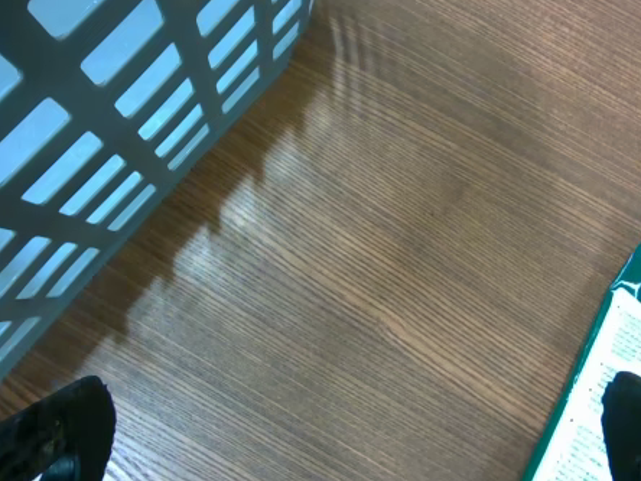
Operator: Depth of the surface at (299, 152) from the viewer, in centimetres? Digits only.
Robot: 27.2
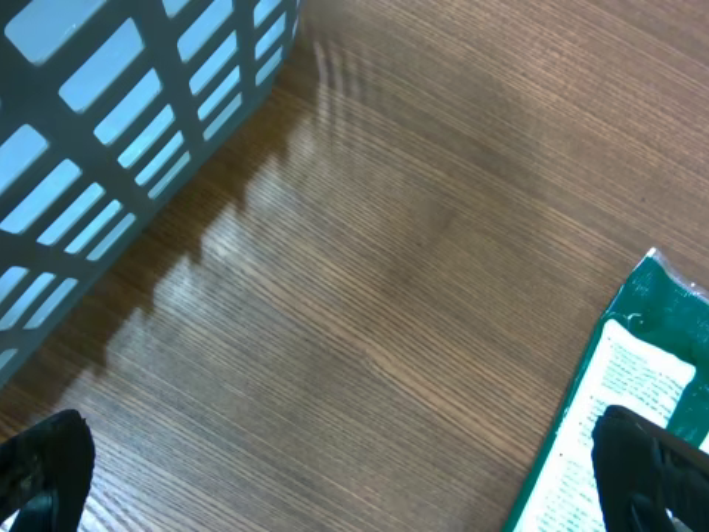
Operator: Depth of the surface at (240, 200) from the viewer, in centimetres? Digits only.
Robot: 26.5
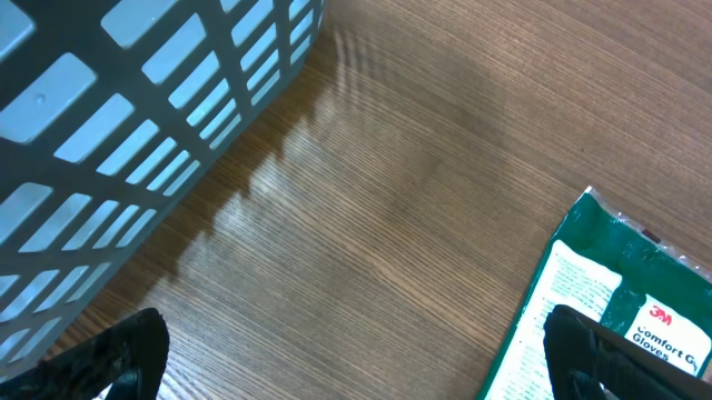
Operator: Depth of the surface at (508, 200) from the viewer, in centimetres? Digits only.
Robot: 27.4
